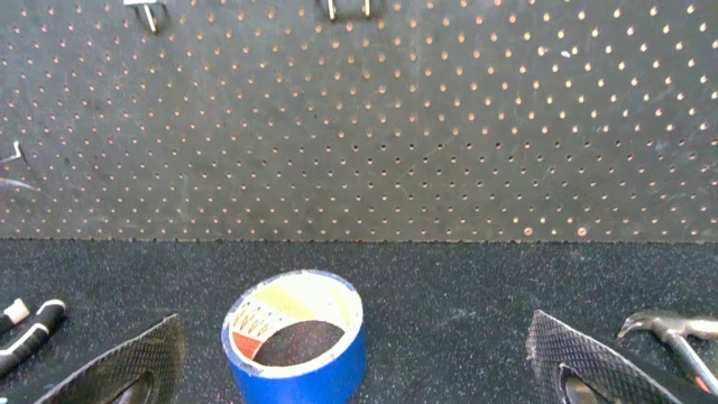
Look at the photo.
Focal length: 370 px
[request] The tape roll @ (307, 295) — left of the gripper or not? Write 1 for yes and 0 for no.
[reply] 1
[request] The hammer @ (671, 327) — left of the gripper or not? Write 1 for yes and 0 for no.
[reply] 0
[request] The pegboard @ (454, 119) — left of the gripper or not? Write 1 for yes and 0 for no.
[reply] 0
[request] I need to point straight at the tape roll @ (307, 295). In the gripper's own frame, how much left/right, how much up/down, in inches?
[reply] Go 1.6 in to the left and 4.9 in down.
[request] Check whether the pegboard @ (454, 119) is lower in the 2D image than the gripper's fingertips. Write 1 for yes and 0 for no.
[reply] 0.
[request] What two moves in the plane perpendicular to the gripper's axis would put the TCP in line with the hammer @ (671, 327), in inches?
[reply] Aligning the claw with the hammer @ (671, 327) in the end effector's frame takes 8.8 in to the right and 5.0 in down.
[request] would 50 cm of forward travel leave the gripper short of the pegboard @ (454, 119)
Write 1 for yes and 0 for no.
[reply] 0
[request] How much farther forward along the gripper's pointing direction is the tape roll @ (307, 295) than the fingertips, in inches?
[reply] Still 5.7 in.
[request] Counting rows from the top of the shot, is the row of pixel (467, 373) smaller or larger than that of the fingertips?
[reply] The row number is larger for pixel (467, 373).
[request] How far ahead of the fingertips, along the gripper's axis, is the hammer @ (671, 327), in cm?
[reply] 12.0 cm more.
